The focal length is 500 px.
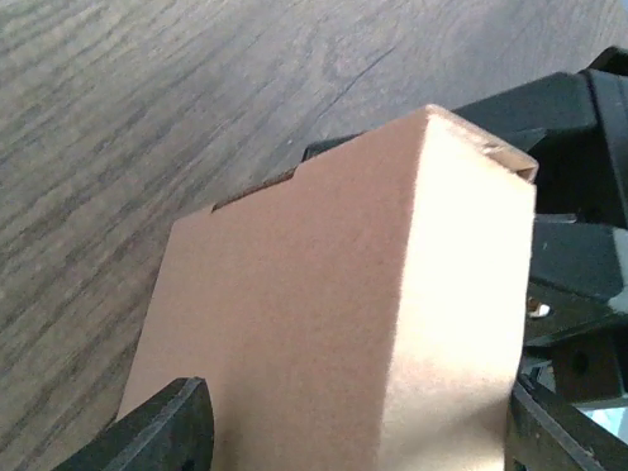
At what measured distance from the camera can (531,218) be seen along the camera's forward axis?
0.297 feet

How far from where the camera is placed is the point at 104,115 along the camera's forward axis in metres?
0.179

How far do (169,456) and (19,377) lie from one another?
0.347 ft

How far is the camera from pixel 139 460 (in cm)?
6.8

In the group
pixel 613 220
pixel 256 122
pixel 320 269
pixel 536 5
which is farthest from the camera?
pixel 536 5

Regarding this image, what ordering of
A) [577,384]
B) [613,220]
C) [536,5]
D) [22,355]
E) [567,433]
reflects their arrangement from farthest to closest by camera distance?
[536,5] → [22,355] → [577,384] → [613,220] → [567,433]

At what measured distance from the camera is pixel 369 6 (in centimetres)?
25.9

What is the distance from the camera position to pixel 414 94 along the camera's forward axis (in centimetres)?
27.2

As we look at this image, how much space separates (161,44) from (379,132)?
136 mm

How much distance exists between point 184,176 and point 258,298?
3.94 inches

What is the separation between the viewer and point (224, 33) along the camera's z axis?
8.21 inches

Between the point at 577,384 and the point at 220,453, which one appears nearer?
the point at 220,453

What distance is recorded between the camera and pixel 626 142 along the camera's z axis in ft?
0.403

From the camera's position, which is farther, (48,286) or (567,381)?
(48,286)

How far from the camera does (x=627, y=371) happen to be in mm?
122

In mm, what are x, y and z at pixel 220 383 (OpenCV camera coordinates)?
(-20, 32, 110)

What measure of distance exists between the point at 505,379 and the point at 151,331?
118 mm

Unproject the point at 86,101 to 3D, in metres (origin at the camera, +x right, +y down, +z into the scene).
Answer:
(-0.078, -0.046, 0.176)

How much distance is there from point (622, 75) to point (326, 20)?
0.143m

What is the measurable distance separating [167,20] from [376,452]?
0.181 metres

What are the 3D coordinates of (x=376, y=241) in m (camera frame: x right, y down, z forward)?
(0.010, 0.001, 0.081)

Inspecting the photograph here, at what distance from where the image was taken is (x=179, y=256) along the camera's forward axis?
0.163 metres

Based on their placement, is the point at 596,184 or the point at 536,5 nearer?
the point at 596,184
